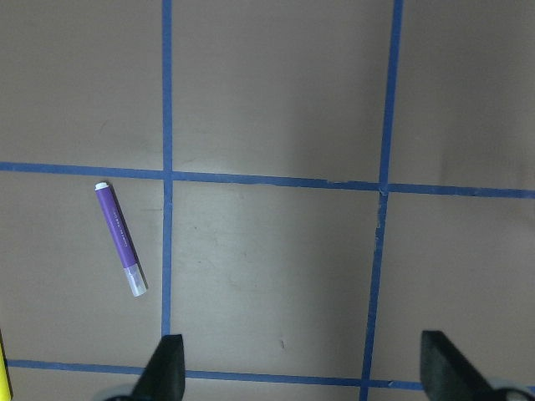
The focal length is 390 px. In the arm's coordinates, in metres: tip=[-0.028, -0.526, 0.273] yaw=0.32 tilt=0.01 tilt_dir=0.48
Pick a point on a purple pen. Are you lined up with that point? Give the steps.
Purple pen: at (109, 204)
Where the gripper would land: (280, 224)
Offset right in the picture ~ -0.188 m
Offset up in the picture ~ 0.028 m
Picture right, in the arm's axes = (cos(yaw), sin(yaw)) = (cos(0.32), sin(0.32)) = (0.949, 0.315)
Picture up, in the arm's axes = (-sin(yaw), cos(yaw)) = (-0.315, 0.949)
Move = offset right * picture right + offset up * picture up = -0.188 * (0.949, 0.315) + 0.028 * (-0.315, 0.949) = (-0.187, -0.033) m
Target = tip + move = (-0.028, -0.526) + (-0.187, -0.033) = (-0.215, -0.559) m
Length of the move = sqrt((-0.187)**2 + (-0.033)**2) = 0.190 m
Lined up (within 0.02 m)? 0.190 >= 0.02, so no
